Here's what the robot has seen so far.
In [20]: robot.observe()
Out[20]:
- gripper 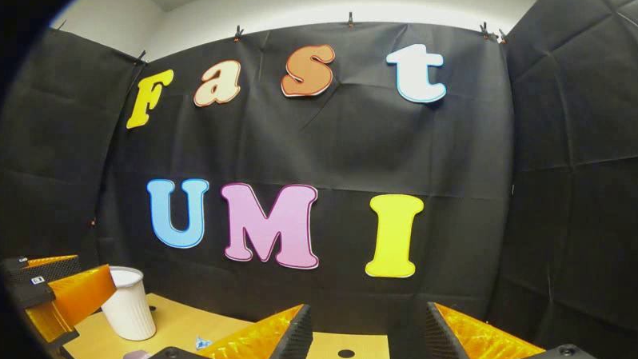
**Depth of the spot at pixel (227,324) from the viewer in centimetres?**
80.8 centimeters

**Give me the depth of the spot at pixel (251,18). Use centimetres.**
101.0 centimeters

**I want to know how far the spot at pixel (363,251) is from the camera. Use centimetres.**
78.8 centimeters

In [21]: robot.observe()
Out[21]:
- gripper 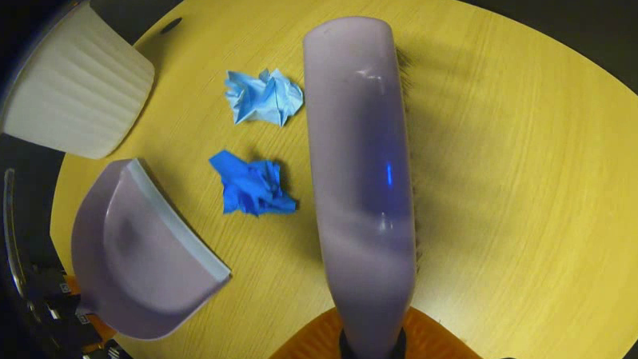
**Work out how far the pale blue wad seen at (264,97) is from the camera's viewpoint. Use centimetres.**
22.4 centimeters

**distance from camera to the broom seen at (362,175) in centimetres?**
8.9 centimeters

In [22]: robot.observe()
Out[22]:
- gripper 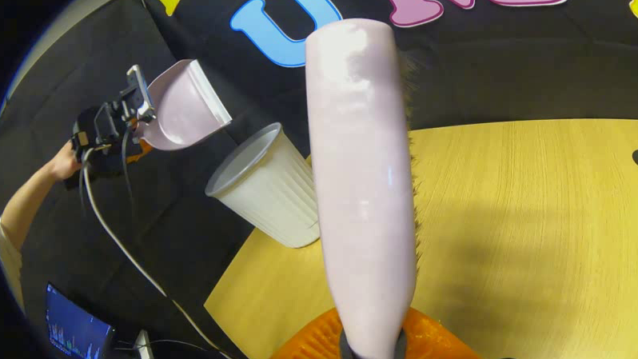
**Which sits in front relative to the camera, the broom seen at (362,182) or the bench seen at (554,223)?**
the broom

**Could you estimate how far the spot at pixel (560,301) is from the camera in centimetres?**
16.4 centimeters

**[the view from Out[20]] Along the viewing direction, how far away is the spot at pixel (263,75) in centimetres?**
93.0 centimeters

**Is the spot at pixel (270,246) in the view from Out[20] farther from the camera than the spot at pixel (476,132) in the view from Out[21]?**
yes

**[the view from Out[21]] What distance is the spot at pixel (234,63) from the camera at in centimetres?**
25.6 centimeters

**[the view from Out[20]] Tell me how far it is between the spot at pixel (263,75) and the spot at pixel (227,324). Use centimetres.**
111.4 centimeters

